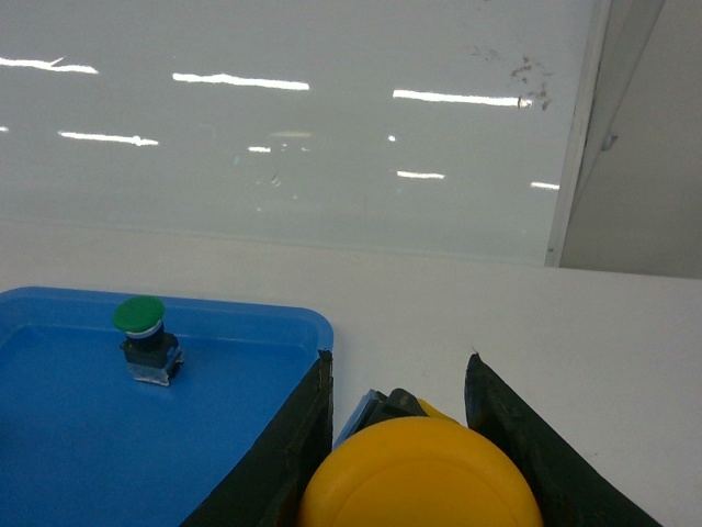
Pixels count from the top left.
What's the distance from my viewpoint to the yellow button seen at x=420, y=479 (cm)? 6.5 cm
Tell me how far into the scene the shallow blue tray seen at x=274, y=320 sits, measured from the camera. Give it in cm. 41.4 cm
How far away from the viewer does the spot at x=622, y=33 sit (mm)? 477 mm
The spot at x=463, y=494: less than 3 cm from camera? nope
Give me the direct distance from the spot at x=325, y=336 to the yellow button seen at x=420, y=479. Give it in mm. 334 mm
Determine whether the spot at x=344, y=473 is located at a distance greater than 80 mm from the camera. nope
